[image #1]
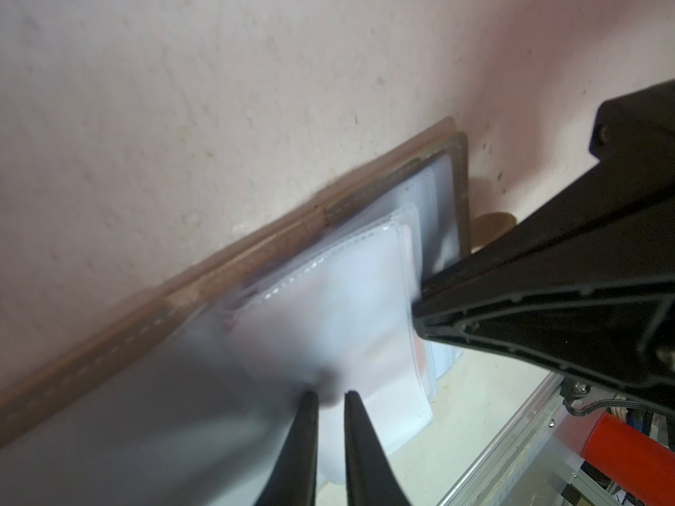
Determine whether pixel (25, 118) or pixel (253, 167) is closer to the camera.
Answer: Pixel (25, 118).
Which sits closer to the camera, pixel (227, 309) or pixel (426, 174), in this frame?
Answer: Pixel (227, 309).
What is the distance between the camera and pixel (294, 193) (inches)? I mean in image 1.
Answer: Roughly 2.9 in.
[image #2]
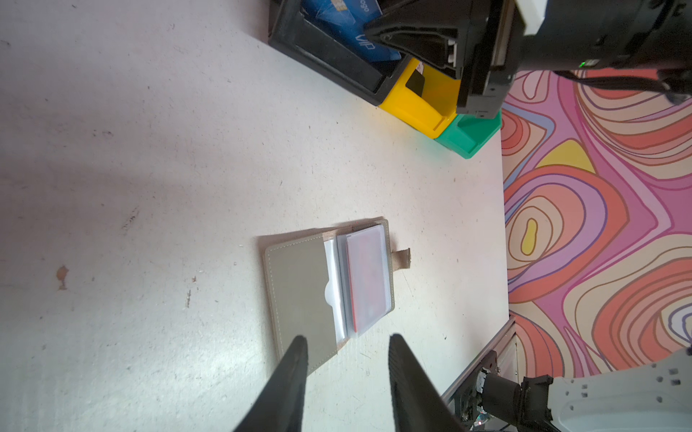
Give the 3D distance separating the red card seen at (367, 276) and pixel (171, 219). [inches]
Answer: Roughly 6.8 in.
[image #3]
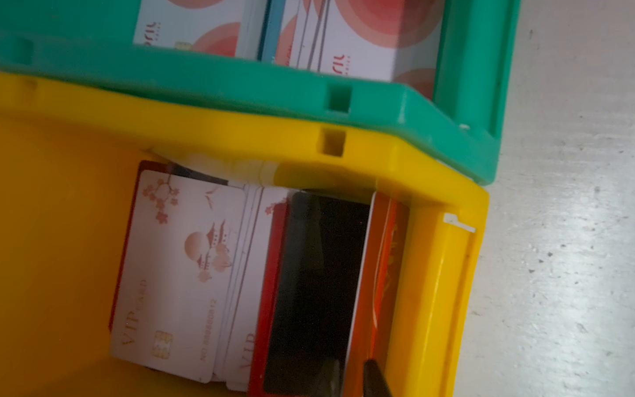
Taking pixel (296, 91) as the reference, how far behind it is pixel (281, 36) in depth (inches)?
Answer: Roughly 2.7 in.
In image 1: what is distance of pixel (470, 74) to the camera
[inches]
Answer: Roughly 3.8 in.
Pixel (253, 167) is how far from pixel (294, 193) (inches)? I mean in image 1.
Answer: Roughly 0.5 in.
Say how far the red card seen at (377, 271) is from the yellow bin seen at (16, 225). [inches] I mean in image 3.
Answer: Roughly 5.1 in.
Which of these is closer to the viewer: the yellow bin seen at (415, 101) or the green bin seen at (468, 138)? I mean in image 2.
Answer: The yellow bin.
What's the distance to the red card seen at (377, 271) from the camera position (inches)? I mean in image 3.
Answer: Roughly 4.3 in.
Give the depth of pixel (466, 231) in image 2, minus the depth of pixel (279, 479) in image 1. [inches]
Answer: 16.1 in.
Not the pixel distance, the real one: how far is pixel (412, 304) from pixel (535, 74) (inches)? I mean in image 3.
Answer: Roughly 4.9 in.
